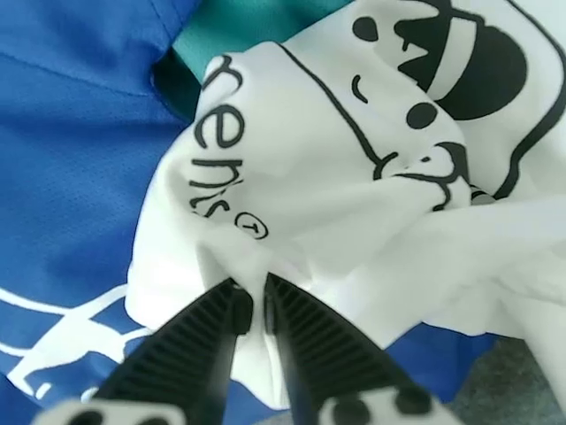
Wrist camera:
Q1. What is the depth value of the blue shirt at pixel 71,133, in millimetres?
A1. Approximately 119 mm.

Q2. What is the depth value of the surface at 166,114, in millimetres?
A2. Approximately 126 mm.

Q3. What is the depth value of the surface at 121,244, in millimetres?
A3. Approximately 127 mm.

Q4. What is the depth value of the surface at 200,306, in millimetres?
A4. Approximately 110 mm.

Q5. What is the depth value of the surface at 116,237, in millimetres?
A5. Approximately 126 mm.

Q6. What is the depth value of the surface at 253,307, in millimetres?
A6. Approximately 125 mm.

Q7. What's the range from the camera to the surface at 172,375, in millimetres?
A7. Approximately 86 mm.

